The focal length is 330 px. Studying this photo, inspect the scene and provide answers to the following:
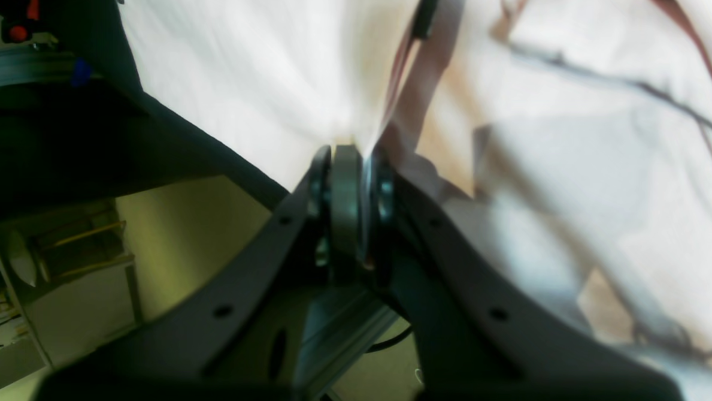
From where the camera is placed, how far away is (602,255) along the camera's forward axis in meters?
0.090

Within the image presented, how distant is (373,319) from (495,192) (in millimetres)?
162

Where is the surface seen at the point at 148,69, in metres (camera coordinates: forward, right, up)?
(0.215, -0.136, 0.086)

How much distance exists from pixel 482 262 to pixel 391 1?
84mm

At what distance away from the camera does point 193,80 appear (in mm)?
177

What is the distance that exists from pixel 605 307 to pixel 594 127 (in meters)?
0.053

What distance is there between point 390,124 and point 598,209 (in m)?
0.065

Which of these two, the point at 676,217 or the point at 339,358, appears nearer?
the point at 676,217

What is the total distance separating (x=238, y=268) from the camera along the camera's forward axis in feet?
0.226

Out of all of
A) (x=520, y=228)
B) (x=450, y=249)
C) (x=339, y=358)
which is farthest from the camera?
(x=339, y=358)

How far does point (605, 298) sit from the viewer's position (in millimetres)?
94

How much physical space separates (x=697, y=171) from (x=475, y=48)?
60 millimetres

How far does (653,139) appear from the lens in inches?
2.94

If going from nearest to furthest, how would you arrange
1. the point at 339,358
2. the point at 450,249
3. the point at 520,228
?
1. the point at 450,249
2. the point at 520,228
3. the point at 339,358

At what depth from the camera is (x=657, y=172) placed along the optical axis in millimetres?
76

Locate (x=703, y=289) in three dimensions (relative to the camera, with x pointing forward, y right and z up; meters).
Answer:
(0.079, 0.086, -0.022)

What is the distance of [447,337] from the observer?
66mm

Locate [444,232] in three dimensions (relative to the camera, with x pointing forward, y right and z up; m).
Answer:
(0.079, 0.021, -0.008)

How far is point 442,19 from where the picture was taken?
96mm

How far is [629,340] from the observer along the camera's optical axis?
94 mm

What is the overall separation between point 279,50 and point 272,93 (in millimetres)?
18

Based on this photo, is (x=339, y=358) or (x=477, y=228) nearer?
(x=477, y=228)
